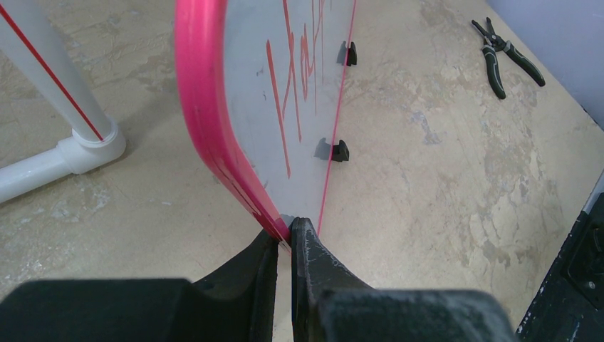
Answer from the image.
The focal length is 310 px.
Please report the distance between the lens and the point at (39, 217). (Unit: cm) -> The z-distance from the camera to the point at (39, 217) is 26.4 cm.
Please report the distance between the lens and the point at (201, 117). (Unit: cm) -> The z-distance from the camera to the point at (201, 117) is 6.2 cm.
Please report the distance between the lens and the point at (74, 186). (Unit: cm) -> The z-distance from the camera to the point at (74, 186) is 28.0 cm.
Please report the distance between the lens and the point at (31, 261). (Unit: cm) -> The z-distance from the camera to the point at (31, 261) is 25.3 cm.
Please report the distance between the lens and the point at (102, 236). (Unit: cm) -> The z-distance from the camera to the point at (102, 236) is 27.5 cm.
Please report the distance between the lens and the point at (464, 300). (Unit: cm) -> The z-distance from the camera to the point at (464, 300) is 3.2 cm.
